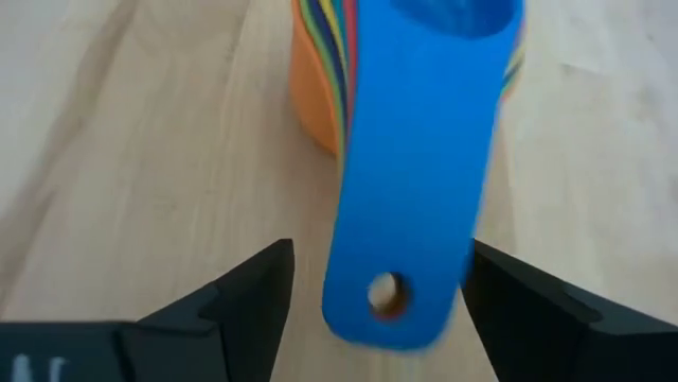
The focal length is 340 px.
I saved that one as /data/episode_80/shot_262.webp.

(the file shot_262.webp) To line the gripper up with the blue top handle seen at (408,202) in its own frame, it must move 2.8 cm up.
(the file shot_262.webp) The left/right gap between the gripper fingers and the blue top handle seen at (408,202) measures 0.4 cm right.
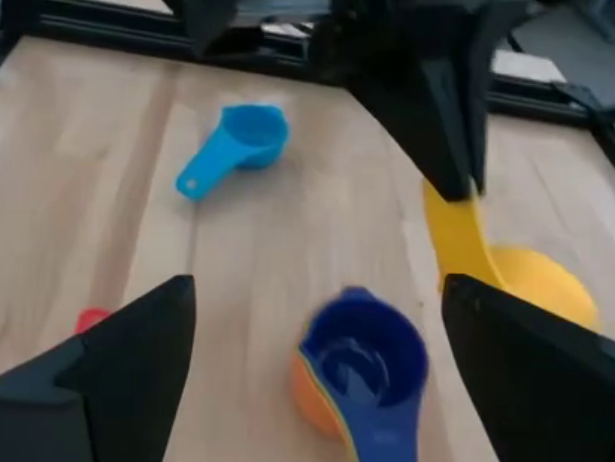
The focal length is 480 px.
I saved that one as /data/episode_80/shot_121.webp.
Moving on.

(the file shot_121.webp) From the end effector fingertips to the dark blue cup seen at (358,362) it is 23.7 cm.
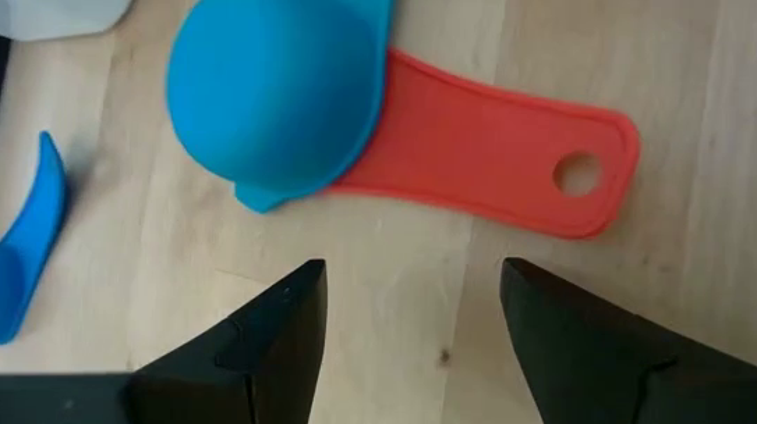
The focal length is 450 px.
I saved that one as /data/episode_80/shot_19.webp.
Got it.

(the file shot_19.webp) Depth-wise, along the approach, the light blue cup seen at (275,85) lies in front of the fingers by 2.4 cm.
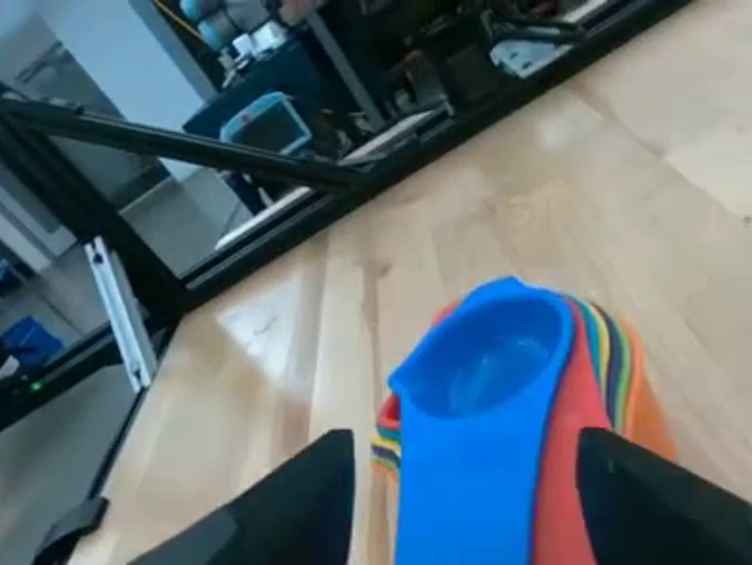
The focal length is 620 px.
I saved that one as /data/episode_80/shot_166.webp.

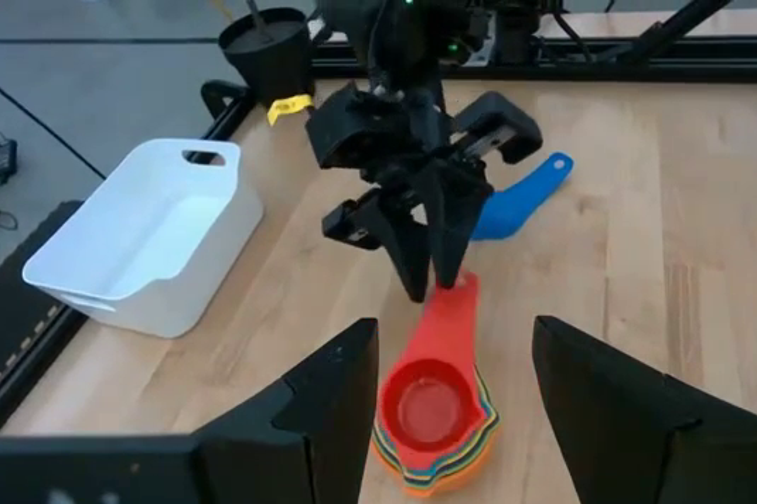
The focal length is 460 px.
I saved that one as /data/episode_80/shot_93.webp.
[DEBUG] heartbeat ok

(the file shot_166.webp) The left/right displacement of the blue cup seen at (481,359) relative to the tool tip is 1.4 cm right.
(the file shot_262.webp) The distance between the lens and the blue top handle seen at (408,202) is 7.4 cm.
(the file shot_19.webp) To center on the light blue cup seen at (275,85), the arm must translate left.
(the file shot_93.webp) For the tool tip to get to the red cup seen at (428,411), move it 0.3 cm left, 13.6 cm down and 14.6 cm forward.
